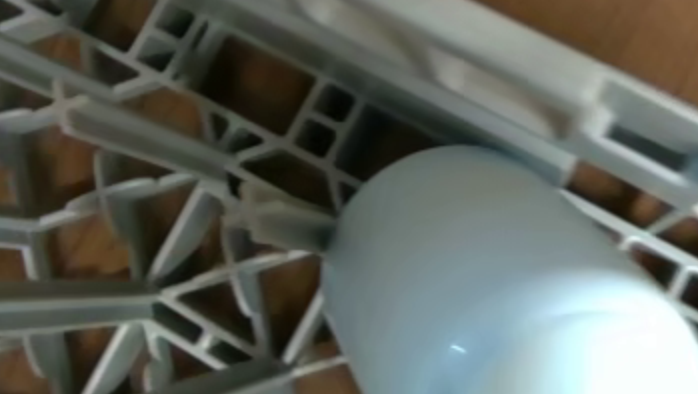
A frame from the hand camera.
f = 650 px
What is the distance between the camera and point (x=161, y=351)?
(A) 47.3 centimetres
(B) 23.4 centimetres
B
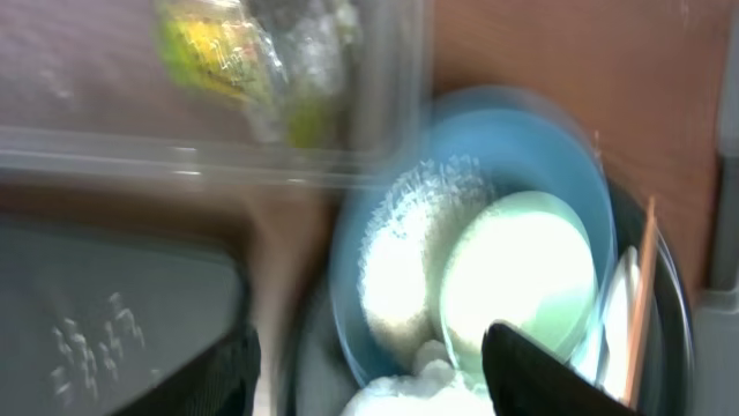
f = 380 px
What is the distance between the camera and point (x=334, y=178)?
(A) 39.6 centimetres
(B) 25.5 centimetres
B
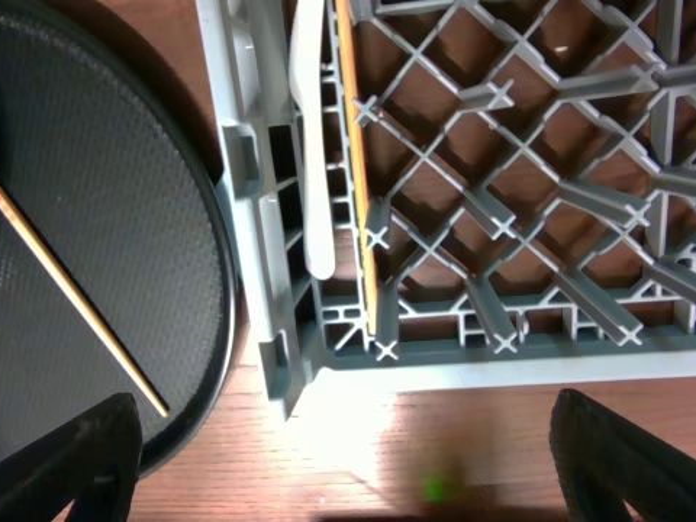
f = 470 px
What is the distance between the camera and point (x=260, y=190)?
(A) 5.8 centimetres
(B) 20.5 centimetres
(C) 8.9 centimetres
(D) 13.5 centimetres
B
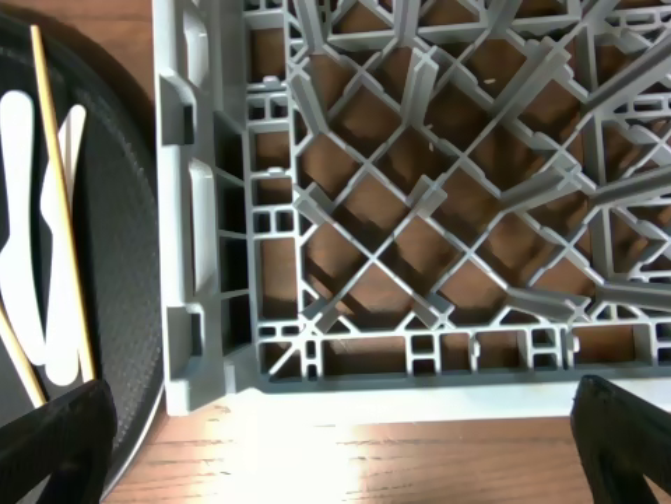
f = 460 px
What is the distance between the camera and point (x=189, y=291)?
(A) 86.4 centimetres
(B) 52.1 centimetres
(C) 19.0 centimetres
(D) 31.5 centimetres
C
